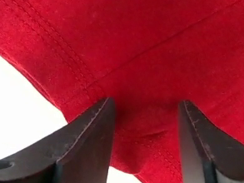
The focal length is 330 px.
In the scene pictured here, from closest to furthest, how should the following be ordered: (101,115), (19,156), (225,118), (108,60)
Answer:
1. (19,156)
2. (101,115)
3. (108,60)
4. (225,118)

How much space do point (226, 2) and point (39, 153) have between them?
97 mm

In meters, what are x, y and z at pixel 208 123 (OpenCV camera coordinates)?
(0.029, 0.011, 0.108)

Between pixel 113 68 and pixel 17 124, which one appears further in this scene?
pixel 17 124

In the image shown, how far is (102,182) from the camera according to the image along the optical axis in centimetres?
12.7

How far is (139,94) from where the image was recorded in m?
0.156

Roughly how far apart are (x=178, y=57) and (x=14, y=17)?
0.238ft

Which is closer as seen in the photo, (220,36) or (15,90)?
(220,36)

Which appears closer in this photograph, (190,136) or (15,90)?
(190,136)

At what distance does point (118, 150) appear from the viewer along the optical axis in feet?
0.572

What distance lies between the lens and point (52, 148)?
0.092 metres

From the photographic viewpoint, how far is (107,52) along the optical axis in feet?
0.486

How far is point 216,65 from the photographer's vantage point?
148mm

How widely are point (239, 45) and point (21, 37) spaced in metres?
0.096

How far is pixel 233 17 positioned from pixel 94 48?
63mm

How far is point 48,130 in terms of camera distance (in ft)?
0.619

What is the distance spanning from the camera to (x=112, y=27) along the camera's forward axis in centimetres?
14.2

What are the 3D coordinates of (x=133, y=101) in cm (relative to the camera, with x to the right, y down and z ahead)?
(0.6, 0.5, 15.8)

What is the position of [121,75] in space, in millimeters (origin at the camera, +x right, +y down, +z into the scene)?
(0, -8, 153)

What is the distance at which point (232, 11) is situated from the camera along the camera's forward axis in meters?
0.136

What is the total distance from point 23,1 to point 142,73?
5.9cm

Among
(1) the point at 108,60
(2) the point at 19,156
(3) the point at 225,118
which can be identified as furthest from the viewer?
(3) the point at 225,118

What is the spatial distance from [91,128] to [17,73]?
0.079 m
